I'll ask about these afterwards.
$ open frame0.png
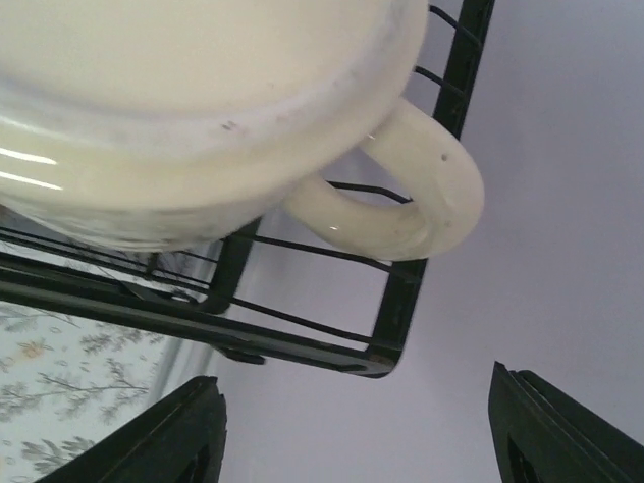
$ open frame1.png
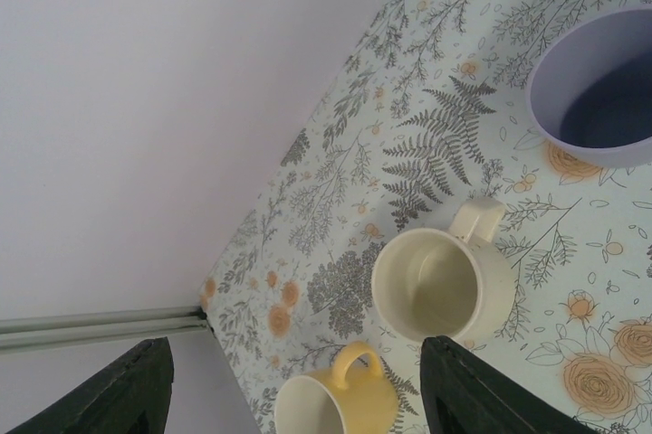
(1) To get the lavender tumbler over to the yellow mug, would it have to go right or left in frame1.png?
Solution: left
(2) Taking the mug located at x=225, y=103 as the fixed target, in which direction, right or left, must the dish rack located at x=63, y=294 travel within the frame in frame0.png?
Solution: right
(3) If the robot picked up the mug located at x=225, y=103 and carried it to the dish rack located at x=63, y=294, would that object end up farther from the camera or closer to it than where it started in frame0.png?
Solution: farther
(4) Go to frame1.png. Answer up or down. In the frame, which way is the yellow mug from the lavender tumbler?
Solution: down
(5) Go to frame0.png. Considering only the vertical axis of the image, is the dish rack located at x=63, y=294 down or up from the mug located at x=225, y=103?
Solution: down
